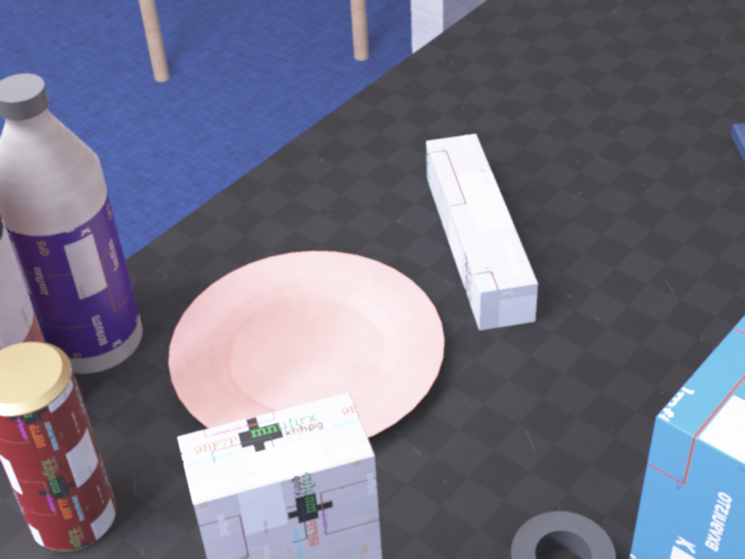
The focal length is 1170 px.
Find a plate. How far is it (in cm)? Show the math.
Position in the image: (306, 340)
Opposite edges: (174, 334), (442, 349)
Size in pixels = sqrt((442 - 174)^2 + (349 - 334)^2) = 268 px
Real size ≈ 18.7 cm
Depth = focal length * real size / size in pixels = 1170 * 18.7 / 268 = 81.6 cm
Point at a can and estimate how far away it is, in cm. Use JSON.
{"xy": [51, 449], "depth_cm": 63.9}
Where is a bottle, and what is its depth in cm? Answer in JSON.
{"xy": [63, 232], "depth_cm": 72.7}
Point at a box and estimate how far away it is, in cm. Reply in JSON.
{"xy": [480, 233], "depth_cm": 84.1}
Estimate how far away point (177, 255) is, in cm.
89.7
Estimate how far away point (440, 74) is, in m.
1.061
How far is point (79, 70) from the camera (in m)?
2.242
